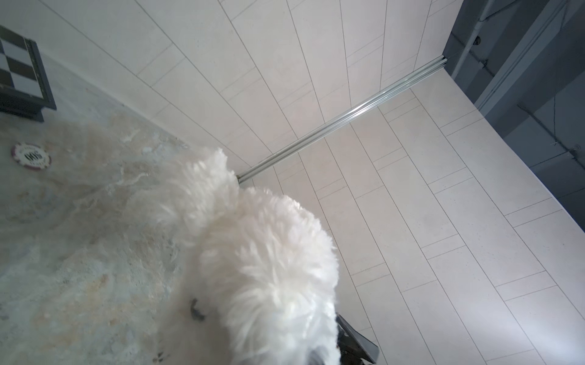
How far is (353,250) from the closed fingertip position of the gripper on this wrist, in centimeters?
73.4

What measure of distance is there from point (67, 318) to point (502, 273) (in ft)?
3.267

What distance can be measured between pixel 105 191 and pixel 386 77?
0.926 m

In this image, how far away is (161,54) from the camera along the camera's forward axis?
1.552ft

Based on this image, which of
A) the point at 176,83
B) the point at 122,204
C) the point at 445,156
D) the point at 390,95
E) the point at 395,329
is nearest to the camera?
the point at 122,204

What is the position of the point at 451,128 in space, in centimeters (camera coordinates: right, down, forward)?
(61.2, -22.4, 73.5)

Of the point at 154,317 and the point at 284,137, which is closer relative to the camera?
the point at 154,317

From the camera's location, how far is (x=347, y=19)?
545 mm

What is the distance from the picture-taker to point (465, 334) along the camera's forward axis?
600mm

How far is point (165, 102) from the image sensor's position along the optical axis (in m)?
0.571

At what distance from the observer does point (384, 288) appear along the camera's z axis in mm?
699

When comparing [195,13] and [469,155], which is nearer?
[195,13]

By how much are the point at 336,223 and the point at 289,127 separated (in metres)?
0.409

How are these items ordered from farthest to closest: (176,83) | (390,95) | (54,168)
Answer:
(390,95) > (176,83) > (54,168)

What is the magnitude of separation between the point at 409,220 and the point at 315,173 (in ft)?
1.267

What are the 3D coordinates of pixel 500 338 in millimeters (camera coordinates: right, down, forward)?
(615, 376, 572)

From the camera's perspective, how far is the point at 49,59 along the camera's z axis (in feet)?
1.310

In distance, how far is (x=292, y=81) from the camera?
0.652 m

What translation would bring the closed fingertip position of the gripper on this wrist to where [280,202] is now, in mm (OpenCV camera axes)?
(0, -47, 3)

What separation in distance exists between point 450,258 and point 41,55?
112.6cm

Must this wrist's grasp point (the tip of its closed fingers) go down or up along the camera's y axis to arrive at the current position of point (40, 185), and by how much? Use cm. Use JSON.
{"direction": "up", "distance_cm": 6.5}

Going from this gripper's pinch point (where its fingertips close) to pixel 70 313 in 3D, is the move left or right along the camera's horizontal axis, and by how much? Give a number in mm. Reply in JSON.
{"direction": "left", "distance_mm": 283}

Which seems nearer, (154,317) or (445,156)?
(154,317)

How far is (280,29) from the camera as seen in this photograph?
1.682 feet

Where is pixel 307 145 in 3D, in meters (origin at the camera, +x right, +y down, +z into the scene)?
(0.113, -0.208, 0.927)

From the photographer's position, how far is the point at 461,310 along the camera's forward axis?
2.017 feet
